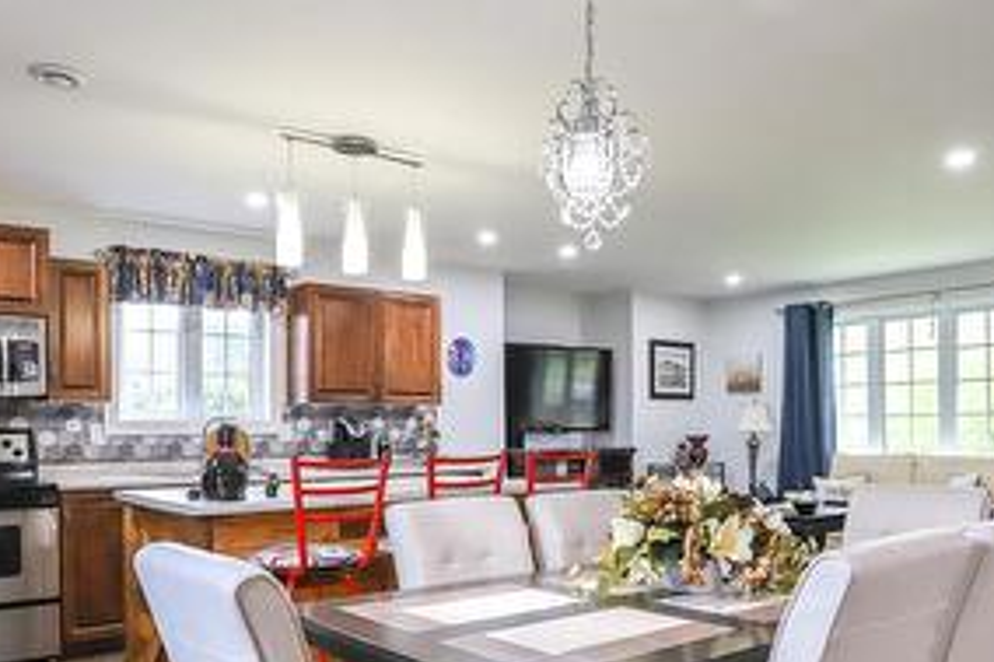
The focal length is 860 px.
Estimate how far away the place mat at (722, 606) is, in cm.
204.1
